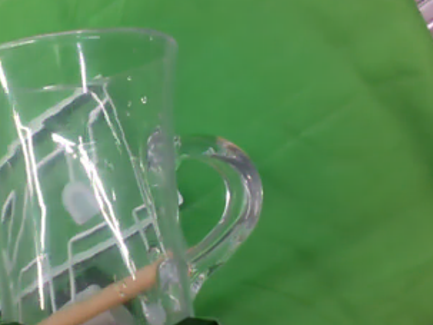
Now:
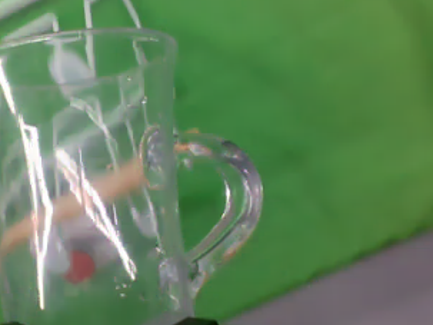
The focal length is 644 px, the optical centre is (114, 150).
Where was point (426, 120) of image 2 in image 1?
out of view
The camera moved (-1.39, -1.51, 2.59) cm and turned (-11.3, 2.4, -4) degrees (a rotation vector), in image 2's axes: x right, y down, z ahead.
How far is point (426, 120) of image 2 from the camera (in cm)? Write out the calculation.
Match in image 1: out of view, so can't triangulate
Estimated depth ≈ 56.8 cm
